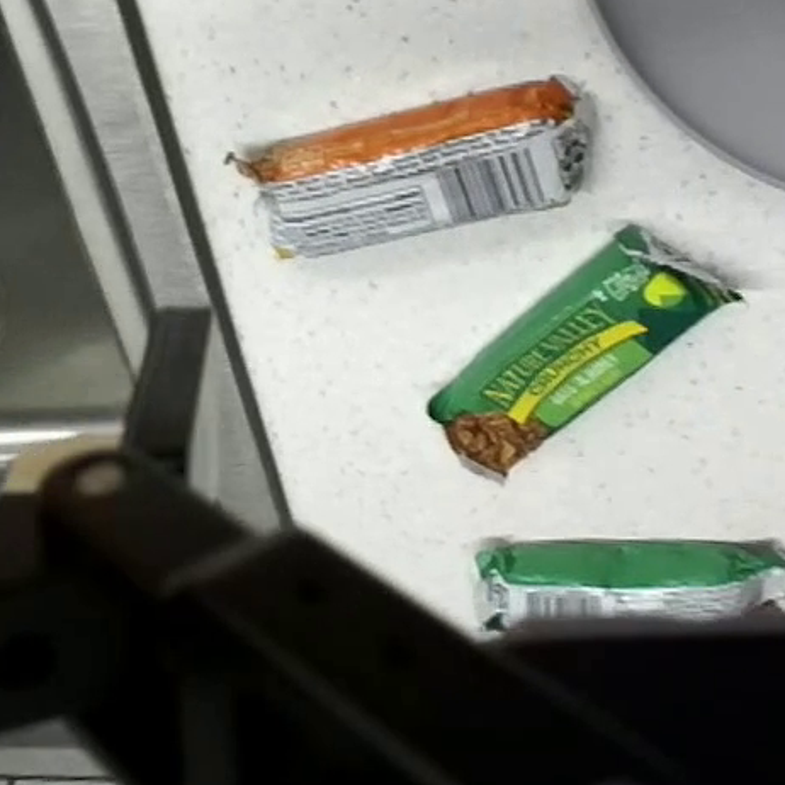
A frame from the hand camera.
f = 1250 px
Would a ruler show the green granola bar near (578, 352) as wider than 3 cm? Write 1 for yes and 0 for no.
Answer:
1
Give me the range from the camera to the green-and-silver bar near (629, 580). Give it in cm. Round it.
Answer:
53 cm
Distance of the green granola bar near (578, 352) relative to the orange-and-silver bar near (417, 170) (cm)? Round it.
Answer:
10 cm
